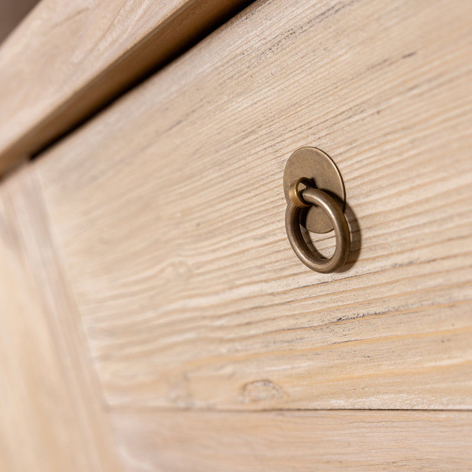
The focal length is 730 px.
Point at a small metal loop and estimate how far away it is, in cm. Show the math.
Pixel: (337, 228)
Endpoints: (305, 189), (331, 271)
Size in pixels = √((331 − 305)² + (271 − 189)²) = 86 px
True size ≈ 3.9 cm
Depth = focal length × true size ÷ size in pixels = 730 × 3.9 ÷ 86 = 33.1 cm
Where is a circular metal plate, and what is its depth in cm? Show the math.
Pixel: (322, 180)
Endpoints: (307, 147), (325, 232)
Size in pixels = √((325 − 307)² + (232 − 147)²) = 87 px
True size ≈ 4.0 cm
Depth = focal length × true size ÷ size in pixels = 730 × 4.0 ÷ 87 = 33.6 cm
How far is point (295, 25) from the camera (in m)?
0.338
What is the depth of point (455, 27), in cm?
29.3
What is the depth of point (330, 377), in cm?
36.5
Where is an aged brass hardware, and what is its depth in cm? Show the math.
Pixel: (315, 206)
Endpoints: (306, 147), (326, 272)
Size in pixels = √((326 − 306)² + (272 − 147)²) = 127 px
True size ≈ 5.9 cm
Depth = focal length × true size ÷ size in pixels = 730 × 5.9 ÷ 127 = 33.9 cm
